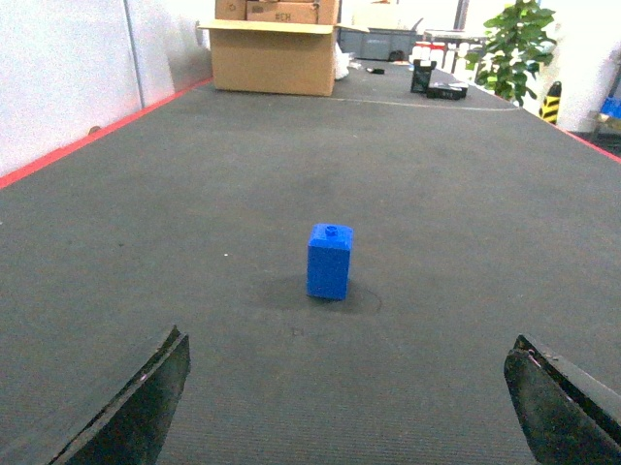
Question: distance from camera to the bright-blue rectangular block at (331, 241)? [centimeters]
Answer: Approx. 41.1 cm.

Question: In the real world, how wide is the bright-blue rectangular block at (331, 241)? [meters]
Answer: Approx. 0.044 m.

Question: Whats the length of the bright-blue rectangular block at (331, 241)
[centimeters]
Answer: Approx. 8.3 cm.

